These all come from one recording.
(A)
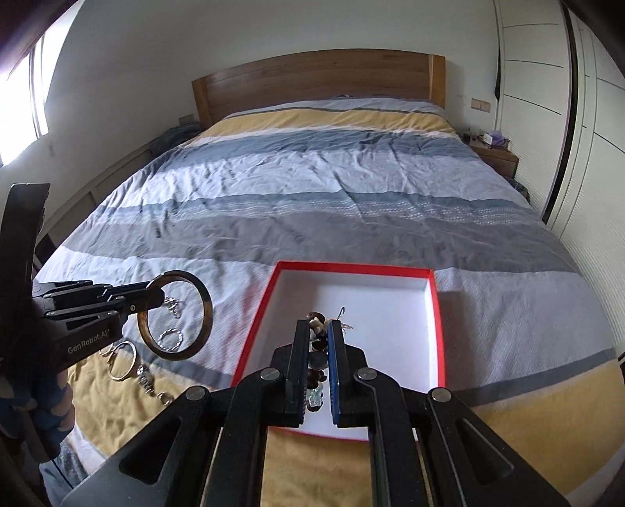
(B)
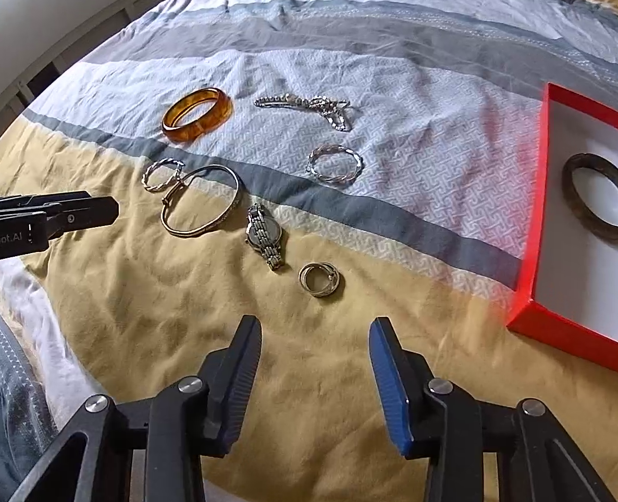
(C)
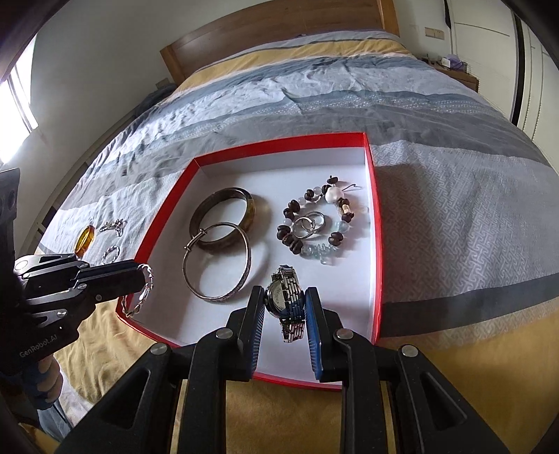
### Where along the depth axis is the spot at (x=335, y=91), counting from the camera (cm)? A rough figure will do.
Looks like 38cm.

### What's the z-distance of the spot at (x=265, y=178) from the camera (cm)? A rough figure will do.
Looks like 23cm.

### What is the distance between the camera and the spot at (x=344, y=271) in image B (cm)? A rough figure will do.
18cm.

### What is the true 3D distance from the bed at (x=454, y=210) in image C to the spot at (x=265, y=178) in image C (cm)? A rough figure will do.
Straight line: 19cm.

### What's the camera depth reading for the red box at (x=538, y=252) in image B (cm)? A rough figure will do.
About 12cm.

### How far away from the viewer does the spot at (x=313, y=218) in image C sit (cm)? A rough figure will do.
It's roughly 18cm from the lens.

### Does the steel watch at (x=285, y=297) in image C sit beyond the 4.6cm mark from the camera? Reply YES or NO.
YES.

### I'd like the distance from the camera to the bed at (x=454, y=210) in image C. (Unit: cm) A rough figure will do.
The bed at (x=454, y=210) in image C sits about 14cm away.

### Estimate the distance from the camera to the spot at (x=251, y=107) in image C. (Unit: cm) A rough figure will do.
Approximately 43cm.

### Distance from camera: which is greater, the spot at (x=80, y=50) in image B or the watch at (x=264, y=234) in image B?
It's the spot at (x=80, y=50) in image B.

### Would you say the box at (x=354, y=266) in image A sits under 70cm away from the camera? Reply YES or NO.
YES.

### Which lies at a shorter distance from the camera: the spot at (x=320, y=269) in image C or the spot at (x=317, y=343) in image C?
The spot at (x=317, y=343) in image C is nearer the lens.

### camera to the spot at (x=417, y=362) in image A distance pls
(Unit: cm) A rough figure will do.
Approximately 24cm.

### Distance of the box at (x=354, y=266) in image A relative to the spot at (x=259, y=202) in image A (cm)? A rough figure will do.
It's about 34cm.

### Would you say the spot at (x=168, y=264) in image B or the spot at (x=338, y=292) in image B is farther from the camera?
The spot at (x=168, y=264) in image B is the more distant one.

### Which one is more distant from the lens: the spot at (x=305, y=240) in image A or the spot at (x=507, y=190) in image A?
My answer is the spot at (x=507, y=190) in image A.

